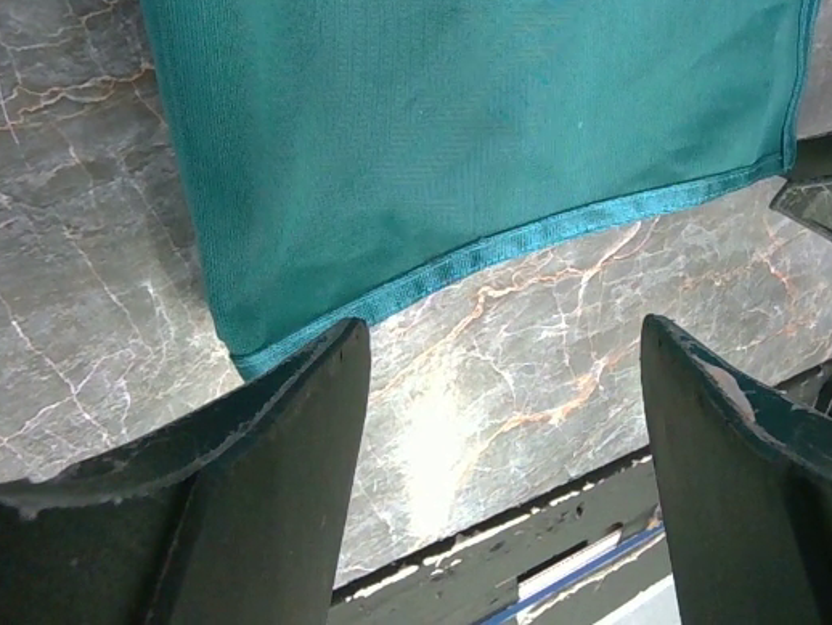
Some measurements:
- How much approach distance remains between the fingertips and the cloth at pixel x=477, y=39? Use centimeters. Roughly is fine. Tell me briefly.
- Roughly 8 cm.
- Would the tool's pointing direction hit within 3.9 cm of the cloth at pixel x=477, y=39? (yes/no)
- yes
